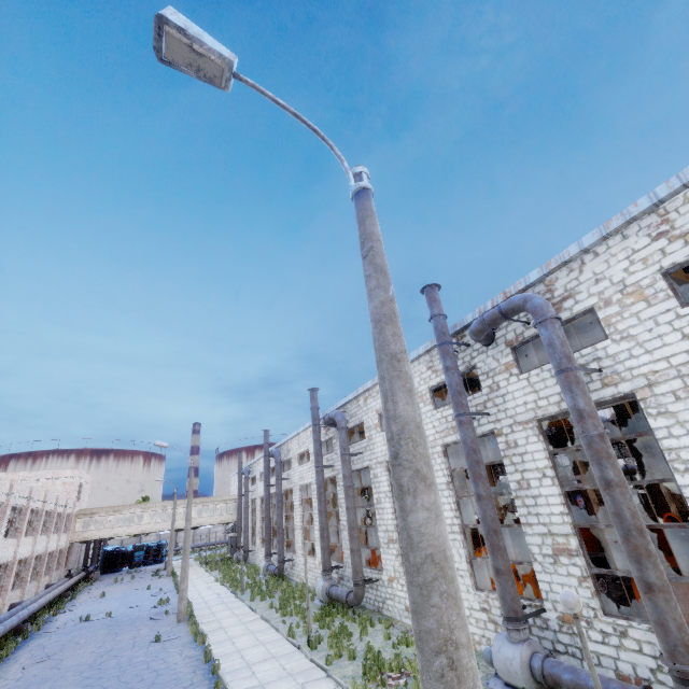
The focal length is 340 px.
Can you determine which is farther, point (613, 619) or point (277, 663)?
point (277, 663)

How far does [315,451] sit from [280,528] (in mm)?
10477

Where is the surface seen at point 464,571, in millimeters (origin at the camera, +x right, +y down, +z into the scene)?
(4486, 8469, 12875)

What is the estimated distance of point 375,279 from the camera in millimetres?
3588

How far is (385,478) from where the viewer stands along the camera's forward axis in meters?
17.9

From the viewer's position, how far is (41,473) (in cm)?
4062

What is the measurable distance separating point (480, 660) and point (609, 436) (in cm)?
1948

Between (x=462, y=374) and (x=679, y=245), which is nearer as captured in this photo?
(x=679, y=245)

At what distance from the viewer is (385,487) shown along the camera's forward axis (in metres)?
17.8

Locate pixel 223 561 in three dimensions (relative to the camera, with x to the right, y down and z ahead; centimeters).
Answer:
(-1494, 2676, 4250)

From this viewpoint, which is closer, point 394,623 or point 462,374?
point 462,374

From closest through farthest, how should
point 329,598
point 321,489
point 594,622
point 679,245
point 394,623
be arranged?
point 679,245
point 594,622
point 394,623
point 329,598
point 321,489

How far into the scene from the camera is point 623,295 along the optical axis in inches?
359

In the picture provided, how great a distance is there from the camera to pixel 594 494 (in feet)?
83.2

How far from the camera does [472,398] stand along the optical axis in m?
13.3

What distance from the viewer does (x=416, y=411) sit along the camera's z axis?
9.85 ft

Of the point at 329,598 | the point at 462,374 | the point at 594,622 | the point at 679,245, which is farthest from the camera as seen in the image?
the point at 329,598

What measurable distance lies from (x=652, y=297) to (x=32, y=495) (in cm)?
3843

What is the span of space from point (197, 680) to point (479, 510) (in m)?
11.8

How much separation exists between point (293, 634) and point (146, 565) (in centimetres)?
4793

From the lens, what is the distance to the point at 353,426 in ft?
71.1

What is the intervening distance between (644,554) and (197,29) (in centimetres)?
1181

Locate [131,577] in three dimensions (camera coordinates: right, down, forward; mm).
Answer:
(-23627, 25900, 38281)
